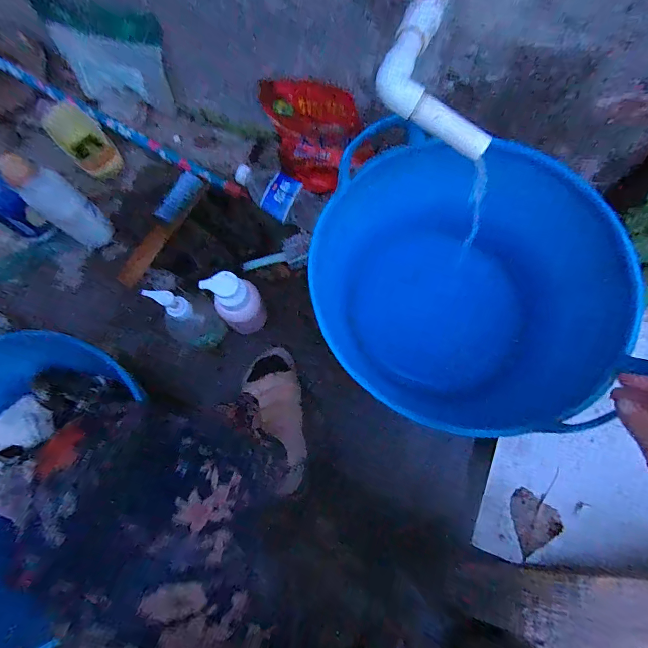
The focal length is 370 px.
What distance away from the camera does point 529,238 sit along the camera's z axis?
1.790ft

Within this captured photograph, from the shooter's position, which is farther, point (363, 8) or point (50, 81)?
point (50, 81)

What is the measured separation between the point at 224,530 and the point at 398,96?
0.39m

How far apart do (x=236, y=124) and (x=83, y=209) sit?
1.041ft

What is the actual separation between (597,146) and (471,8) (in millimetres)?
238

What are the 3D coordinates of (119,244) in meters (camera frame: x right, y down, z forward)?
(-0.382, -0.149, 0.683)

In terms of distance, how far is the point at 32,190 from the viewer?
0.55 m

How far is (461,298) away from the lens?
618mm

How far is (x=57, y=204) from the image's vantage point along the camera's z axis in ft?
1.90

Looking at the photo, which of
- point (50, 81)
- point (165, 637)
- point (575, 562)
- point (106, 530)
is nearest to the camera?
point (165, 637)

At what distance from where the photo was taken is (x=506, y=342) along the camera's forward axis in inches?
22.96

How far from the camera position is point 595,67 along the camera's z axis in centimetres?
42.0

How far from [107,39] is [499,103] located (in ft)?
2.25

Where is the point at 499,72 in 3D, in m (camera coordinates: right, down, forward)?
(0.220, -0.317, 0.460)

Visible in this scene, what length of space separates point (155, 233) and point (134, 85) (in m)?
0.34

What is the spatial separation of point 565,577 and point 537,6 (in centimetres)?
72.3

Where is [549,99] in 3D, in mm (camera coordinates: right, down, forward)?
(284, -283, 461)

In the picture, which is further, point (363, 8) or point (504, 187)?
point (504, 187)

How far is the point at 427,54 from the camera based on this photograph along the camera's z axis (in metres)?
0.47

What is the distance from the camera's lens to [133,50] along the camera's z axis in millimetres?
666

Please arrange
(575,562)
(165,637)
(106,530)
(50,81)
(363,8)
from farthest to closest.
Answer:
(50,81) → (106,530) → (575,562) → (363,8) → (165,637)

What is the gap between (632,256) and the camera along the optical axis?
448 millimetres

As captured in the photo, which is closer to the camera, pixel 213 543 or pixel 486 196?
pixel 213 543
